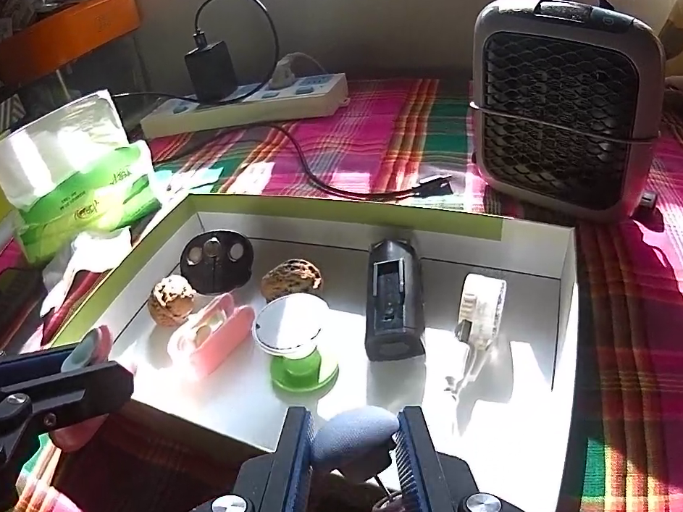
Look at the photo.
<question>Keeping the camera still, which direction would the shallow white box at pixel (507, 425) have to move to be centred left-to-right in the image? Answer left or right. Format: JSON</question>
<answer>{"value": "left"}</answer>
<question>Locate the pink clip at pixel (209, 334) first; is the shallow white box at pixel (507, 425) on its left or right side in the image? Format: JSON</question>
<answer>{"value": "right"}</answer>
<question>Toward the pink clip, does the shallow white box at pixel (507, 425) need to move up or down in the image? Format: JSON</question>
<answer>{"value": "up"}</answer>
